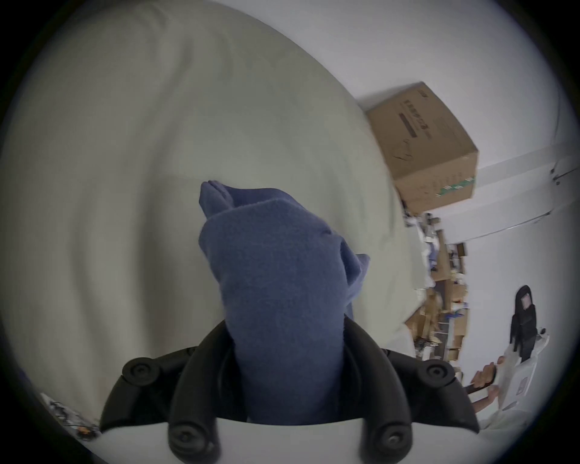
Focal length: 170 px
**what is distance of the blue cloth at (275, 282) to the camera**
It's 6.4 cm away.

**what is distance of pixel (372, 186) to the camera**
It's 45.0 cm away.

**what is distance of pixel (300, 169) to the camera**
It's 23.4 cm away.

